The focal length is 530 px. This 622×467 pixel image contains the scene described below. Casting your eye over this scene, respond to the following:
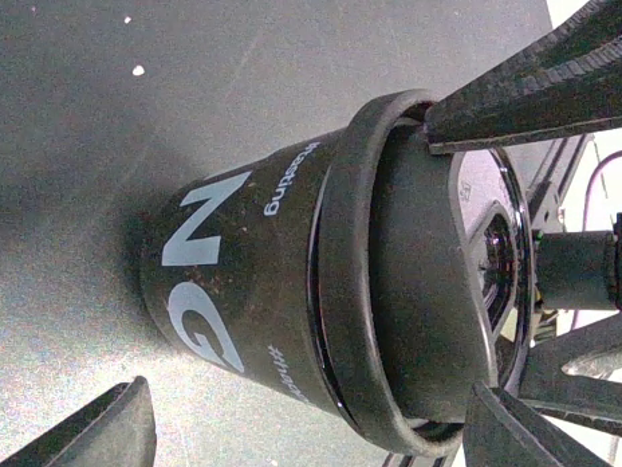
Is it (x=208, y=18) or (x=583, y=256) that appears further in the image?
(x=583, y=256)

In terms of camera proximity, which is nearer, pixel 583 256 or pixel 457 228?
pixel 457 228

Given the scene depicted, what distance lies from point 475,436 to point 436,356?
1.8 centimetres

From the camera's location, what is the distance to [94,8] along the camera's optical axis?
0.560ft

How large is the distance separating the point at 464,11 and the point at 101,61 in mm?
304

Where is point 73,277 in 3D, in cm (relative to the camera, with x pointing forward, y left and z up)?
(16.1, 7.3, -1.3)

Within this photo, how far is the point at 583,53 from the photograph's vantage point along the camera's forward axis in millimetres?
106

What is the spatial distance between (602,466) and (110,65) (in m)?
0.17

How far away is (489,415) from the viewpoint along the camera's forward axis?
0.08 m

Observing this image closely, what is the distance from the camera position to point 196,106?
19.9cm

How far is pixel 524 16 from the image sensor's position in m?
0.49

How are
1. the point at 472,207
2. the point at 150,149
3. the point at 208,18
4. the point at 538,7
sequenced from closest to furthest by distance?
the point at 472,207 → the point at 150,149 → the point at 208,18 → the point at 538,7

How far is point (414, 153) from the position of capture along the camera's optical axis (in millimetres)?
111

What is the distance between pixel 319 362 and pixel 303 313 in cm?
1.1

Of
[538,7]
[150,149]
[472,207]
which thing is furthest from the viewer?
[538,7]

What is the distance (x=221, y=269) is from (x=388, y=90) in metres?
0.20

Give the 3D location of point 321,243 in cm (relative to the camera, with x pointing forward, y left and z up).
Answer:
(10.6, -0.2, -0.2)

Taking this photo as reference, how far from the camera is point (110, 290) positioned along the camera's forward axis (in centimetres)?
16.9

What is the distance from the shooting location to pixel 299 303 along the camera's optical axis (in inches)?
4.33

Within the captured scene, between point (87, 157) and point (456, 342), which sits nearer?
point (456, 342)

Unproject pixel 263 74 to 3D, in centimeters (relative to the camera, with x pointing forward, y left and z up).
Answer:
(22.7, 2.1, 6.9)

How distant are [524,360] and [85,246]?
0.439 ft

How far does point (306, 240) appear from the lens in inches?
4.31
